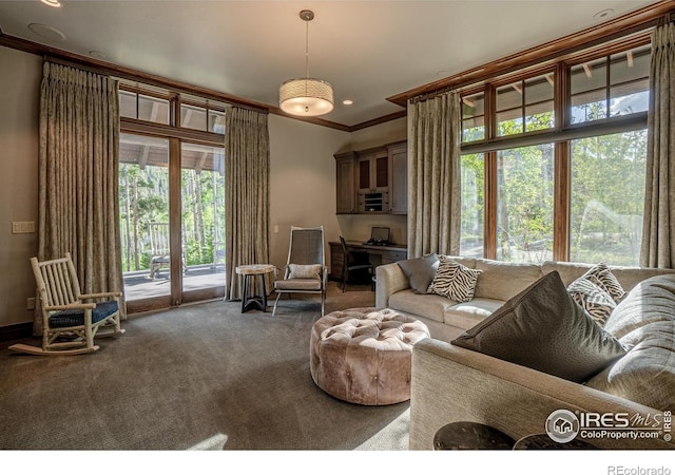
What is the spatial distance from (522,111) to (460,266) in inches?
79.0

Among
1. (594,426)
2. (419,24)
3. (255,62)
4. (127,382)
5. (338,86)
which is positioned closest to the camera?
(594,426)

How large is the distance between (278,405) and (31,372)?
6.94 ft

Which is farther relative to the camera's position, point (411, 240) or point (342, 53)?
point (411, 240)

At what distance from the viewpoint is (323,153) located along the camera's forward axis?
19.6 ft

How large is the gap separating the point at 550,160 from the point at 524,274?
1361mm

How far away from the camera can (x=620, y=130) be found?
2.97 meters

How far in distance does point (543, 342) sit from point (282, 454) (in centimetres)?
108

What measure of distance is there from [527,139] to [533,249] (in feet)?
4.05

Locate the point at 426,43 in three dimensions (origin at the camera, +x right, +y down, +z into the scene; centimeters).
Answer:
(91, -197, 326)

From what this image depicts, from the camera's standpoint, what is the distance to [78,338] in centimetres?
324

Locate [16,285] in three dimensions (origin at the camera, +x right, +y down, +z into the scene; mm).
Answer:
(-3317, 496, 3309)

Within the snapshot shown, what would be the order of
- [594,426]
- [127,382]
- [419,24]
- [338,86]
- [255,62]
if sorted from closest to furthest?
[594,426]
[127,382]
[419,24]
[255,62]
[338,86]

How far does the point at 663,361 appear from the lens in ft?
3.07

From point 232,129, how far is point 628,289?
4.81 meters

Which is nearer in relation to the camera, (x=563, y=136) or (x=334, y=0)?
(x=334, y=0)

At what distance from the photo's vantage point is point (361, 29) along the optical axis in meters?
2.98

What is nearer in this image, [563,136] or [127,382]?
[127,382]

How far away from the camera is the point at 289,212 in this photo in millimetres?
5512

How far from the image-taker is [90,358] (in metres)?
2.79

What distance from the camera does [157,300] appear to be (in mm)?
4289

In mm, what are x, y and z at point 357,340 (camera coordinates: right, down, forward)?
(132, 693, 2160)

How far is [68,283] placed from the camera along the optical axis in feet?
10.7
